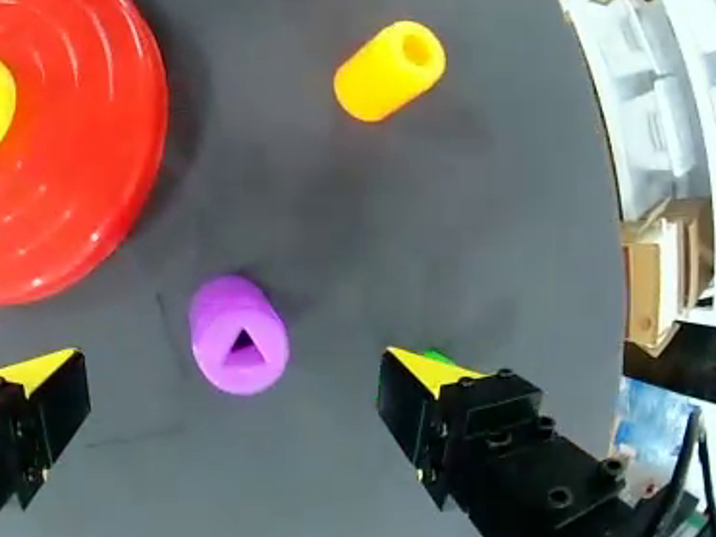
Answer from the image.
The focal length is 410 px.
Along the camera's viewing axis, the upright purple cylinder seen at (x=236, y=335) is 13 centimetres out.
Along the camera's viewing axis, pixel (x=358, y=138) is 19 centimetres out.
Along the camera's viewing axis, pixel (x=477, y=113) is 21 centimetres out.
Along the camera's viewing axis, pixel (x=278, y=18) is 17 centimetres out.
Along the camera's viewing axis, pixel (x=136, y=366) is 16 centimetres out.
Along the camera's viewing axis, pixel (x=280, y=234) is 18 centimetres out.
